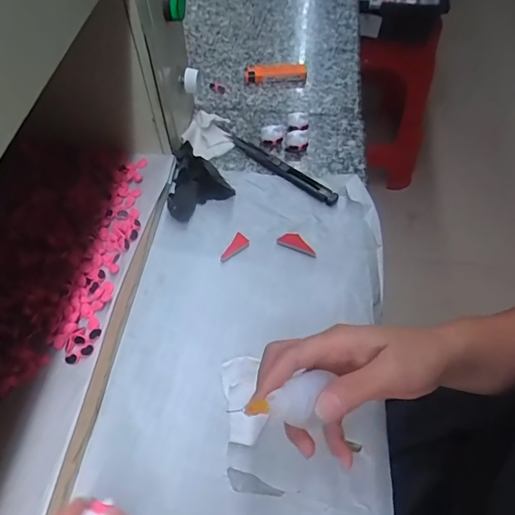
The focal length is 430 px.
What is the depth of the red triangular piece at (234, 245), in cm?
40.9
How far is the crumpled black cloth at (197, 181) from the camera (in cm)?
43.8
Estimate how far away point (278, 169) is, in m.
0.459
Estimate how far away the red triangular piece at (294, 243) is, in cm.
40.8
